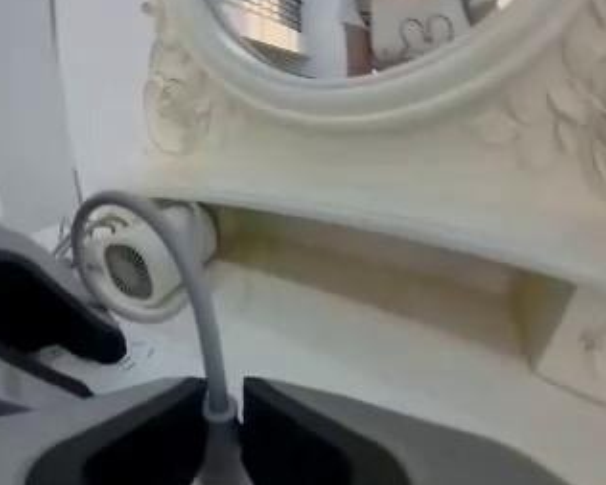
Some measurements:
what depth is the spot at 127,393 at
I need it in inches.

The camera is 3.0 in from the spot at 127,393.

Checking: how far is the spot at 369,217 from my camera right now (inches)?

Roughly 7.6 in.

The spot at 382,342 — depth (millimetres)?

I'd say 216 mm.

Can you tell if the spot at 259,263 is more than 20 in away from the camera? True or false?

false

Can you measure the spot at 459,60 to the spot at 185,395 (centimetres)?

Roughly 29.3 cm.

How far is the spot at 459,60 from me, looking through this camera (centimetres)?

It's about 21.3 cm away.

